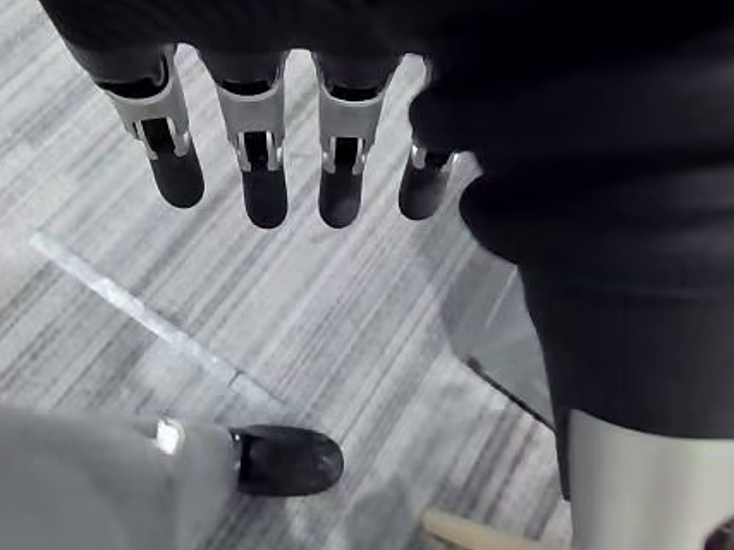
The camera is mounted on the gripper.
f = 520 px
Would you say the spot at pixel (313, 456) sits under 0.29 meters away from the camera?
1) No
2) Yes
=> 1
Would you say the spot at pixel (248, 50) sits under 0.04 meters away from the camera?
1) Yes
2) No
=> 2
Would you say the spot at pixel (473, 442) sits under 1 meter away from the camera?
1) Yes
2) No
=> 1
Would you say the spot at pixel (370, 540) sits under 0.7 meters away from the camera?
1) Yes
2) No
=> 1
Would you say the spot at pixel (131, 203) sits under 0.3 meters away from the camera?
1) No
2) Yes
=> 1
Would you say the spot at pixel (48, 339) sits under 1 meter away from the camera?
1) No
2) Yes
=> 2
